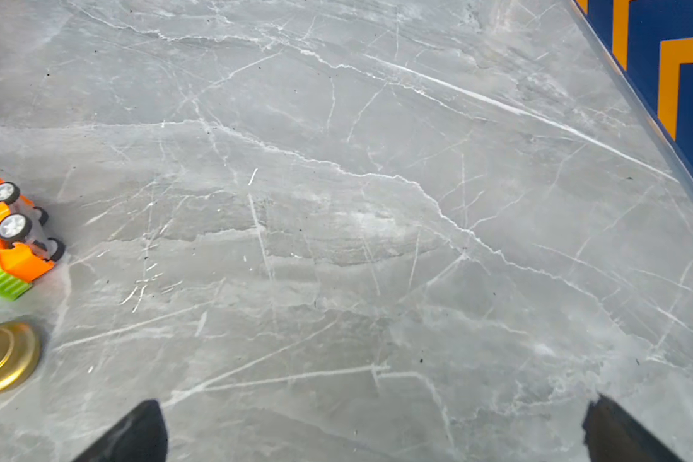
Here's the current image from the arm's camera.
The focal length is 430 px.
Input: What side-to-side motion aligns the claw with the small orange-and-green toy truck seen at (x=5, y=242)?
Output: About 16.9 centimetres to the left, I think.
Input: Measure the gap from the fingertips to the brass-coloured knob seen at (x=0, y=352).
Output: About 17.8 centimetres straight-line.
Input: What is the depth gap between the gripper fingertips and the small orange-and-green toy truck seen at (x=5, y=242), along the approach direction only?
Output: I'd say 10.2 centimetres.
